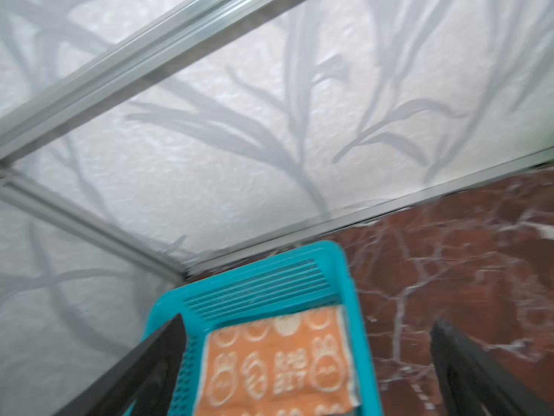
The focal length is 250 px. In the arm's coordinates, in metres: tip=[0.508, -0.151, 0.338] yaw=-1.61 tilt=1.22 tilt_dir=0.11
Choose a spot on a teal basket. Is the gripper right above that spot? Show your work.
Teal basket: pixel (301, 280)
Where the gripper would land: (400, 402)
Gap right in the image ≈ -0.114 m
Gap up in the image ≈ 0.147 m
Image right, in the arm's axes = (cos(yaw), sin(yaw)) = (cos(-1.61), sin(-1.61)) = (-0.039, -0.999)
Image up, in the arm's axes = (-sin(yaw), cos(yaw)) = (0.999, -0.039)
Move = gap right · image right + gap up · image up = -0.114 · (-0.039, -0.999) + 0.147 · (0.999, -0.039) = (0.151, 0.108) m
Target = tip + move = (0.508, -0.151) + (0.151, 0.108) = (0.659, -0.043) m
Distance to move = √(0.151² + 0.108²) = 0.186 m
Lined up (within 0.02 m)? 0.186 ≥ 0.02, so no
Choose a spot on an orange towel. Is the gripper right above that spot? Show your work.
Orange towel: pixel (278, 363)
Where the gripper would land: (400, 402)
Gap right in the image ≈ -0.168 m
Gap up in the image ≈ 0.048 m
Image right, in the arm's axes = (cos(yaw), sin(yaw)) = (cos(-1.61), sin(-1.61)) = (-0.039, -0.999)
Image up, in the arm's axes = (-sin(yaw), cos(yaw)) = (0.999, -0.039)
Move = gap right · image right + gap up · image up = -0.168 · (-0.039, -0.999) + 0.048 · (0.999, -0.039) = (0.055, 0.166) m
Target = tip + move = (0.508, -0.151) + (0.055, 0.166) = (0.563, 0.015) m
Distance to move = √(0.055² + 0.166²) = 0.175 m
Lined up (within 0.02 m)? 0.175 ≥ 0.02, so no
